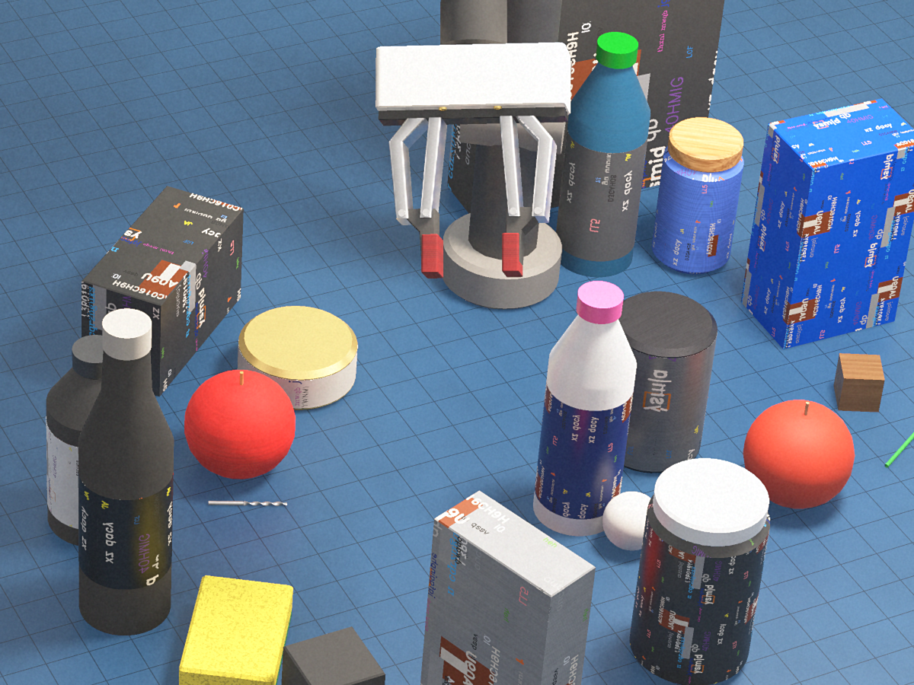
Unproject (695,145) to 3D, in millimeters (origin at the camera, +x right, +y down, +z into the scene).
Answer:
(177, -146, 2366)

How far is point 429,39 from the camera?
2.667 metres

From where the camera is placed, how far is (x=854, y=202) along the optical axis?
2.297m

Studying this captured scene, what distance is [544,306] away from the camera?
2379 mm

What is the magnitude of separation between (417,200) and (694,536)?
1.887 feet

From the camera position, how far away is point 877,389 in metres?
2.291

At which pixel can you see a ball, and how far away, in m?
(626, 520), 2.137 m

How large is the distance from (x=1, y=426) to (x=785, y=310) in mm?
577

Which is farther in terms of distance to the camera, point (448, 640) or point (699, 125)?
point (699, 125)

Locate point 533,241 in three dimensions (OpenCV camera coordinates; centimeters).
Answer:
(5.7, -7.5, 236.8)

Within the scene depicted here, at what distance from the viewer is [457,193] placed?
8.134 feet

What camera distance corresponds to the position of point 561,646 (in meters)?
1.881

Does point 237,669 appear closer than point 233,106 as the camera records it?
Yes

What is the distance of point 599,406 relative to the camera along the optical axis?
2103mm

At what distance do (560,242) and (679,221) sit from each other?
0.092 metres

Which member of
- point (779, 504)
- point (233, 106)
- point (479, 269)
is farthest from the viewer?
point (233, 106)

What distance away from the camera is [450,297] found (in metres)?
2.380

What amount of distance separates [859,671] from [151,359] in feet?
1.784
